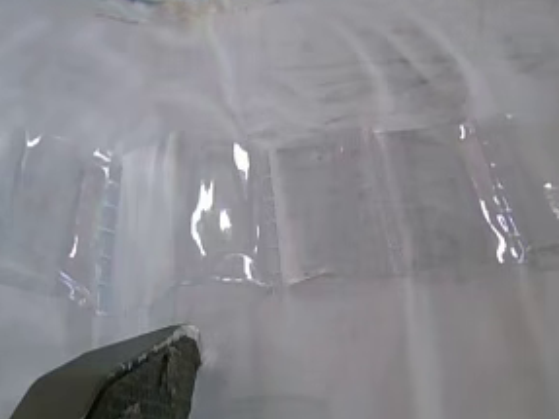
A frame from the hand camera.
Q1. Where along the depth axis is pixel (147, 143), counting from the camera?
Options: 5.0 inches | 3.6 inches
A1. 5.0 inches

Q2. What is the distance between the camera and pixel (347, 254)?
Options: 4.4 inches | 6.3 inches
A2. 4.4 inches

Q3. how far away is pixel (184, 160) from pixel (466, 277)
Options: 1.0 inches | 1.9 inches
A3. 1.9 inches

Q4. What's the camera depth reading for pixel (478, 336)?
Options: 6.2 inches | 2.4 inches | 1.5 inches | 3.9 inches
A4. 3.9 inches

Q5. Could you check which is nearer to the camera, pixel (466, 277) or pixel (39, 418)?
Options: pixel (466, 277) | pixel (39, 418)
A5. pixel (39, 418)

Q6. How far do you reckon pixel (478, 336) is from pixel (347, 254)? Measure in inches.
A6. 0.9 inches.

